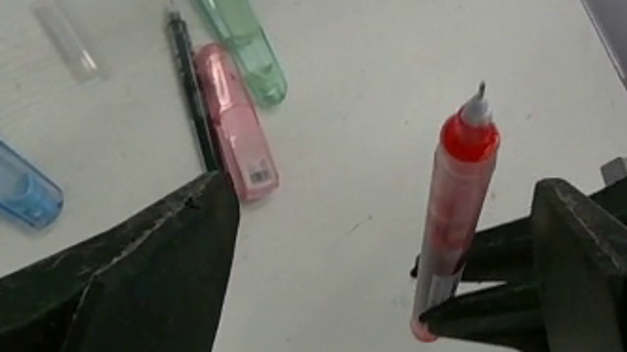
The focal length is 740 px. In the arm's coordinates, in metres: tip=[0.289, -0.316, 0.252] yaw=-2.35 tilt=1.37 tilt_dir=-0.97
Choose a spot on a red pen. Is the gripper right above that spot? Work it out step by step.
Red pen: pixel (468, 141)
Spot straight below the gripper: (380, 192)
Offset right in the picture ≈ -0.007 m (measured parallel to the ground, though from here the point appears right of the landing spot)
Offset up in the picture ≈ 0.001 m
Picture right, in the arm's axes = (cos(yaw), sin(yaw)) = (cos(-2.35), sin(-2.35)) = (-0.703, -0.711)
Picture up, in the arm's axes = (-sin(yaw), cos(yaw)) = (0.711, -0.703)
Move = offset right × picture right + offset up × picture up = -0.007 × (-0.703, -0.711) + 0.001 × (0.711, -0.703) = (0.006, 0.004) m
Goal = tip + move = (0.289, -0.316) + (0.006, 0.004) = (0.295, -0.312) m
Distance to move = √(0.006² + 0.004²) = 0.007 m
Lined up (within 0.02 m)? 0.007 < 0.02, so yes
